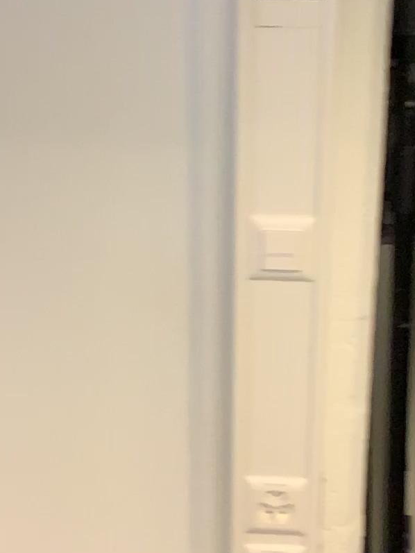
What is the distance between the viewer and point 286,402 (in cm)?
153

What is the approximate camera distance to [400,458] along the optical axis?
1.86 metres

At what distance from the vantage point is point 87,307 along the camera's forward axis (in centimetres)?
160

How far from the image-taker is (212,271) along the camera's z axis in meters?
1.55

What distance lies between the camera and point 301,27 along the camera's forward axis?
134cm

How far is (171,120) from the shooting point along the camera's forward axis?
4.89ft

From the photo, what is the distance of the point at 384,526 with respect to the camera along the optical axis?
5.99 ft

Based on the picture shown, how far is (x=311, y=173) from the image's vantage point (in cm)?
141
